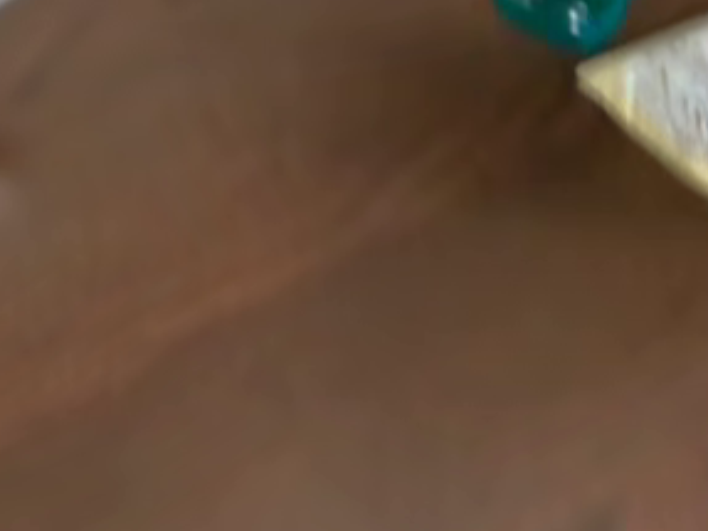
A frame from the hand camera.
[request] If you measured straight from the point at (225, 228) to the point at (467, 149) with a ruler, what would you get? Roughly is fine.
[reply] 0.15 m
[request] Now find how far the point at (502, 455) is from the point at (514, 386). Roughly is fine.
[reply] 0.04 m
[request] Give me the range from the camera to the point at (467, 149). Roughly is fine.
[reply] 0.47 m
